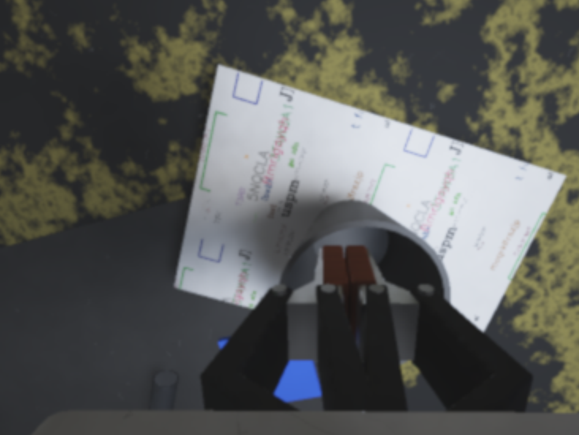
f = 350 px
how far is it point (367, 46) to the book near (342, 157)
7.9 centimetres
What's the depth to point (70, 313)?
32.0 centimetres
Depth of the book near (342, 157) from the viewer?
22.6 centimetres
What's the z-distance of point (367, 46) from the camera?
23.4 centimetres
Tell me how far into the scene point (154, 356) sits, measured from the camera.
32.6 centimetres
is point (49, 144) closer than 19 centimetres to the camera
no
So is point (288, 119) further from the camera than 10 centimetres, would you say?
yes
